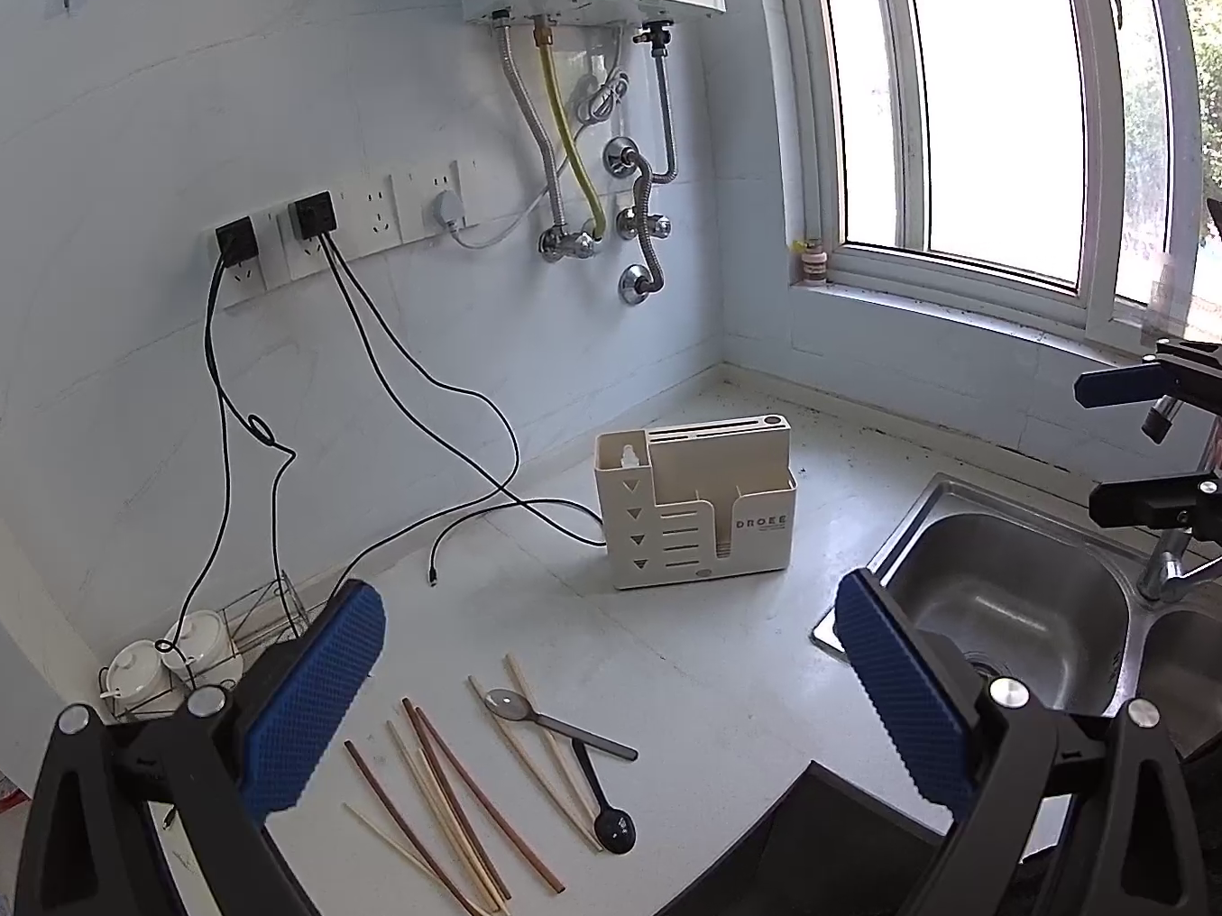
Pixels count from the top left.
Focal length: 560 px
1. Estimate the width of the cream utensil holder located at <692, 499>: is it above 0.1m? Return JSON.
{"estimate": true}
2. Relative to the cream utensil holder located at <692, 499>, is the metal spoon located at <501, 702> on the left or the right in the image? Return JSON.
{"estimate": "left"}
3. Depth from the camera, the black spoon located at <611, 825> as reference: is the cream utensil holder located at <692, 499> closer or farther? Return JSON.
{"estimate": "farther"}
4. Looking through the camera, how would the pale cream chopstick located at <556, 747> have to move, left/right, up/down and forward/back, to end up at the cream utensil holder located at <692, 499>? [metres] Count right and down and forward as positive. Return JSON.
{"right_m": 0.141, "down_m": -0.216, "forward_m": 0.164}
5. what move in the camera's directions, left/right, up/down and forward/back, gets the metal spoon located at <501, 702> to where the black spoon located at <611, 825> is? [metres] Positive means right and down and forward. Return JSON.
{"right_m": 0.109, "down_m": 0.056, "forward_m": -0.123}
